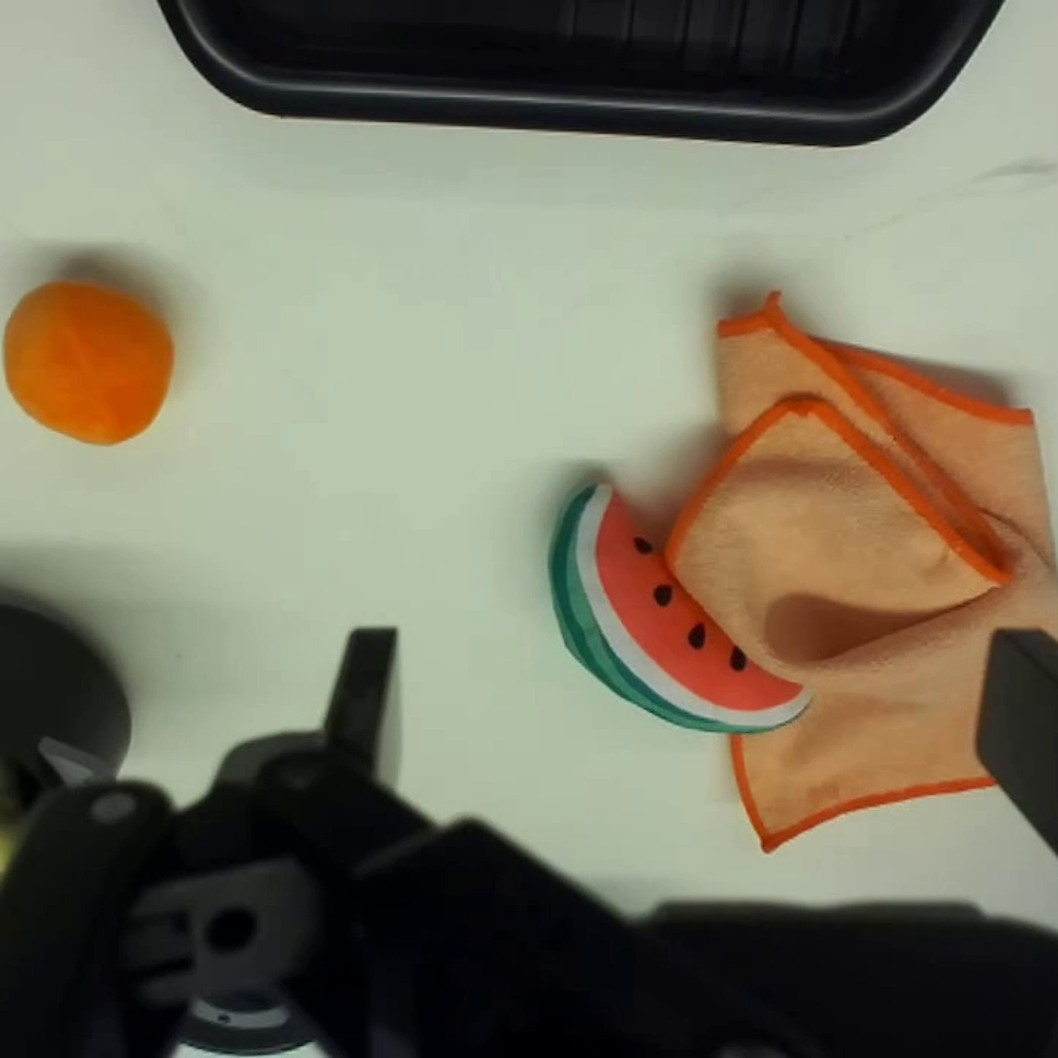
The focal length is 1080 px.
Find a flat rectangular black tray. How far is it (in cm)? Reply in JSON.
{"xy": [559, 50], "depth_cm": 34.2}
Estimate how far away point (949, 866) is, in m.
0.544
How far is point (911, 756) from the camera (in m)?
0.470
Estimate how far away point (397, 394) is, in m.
0.408
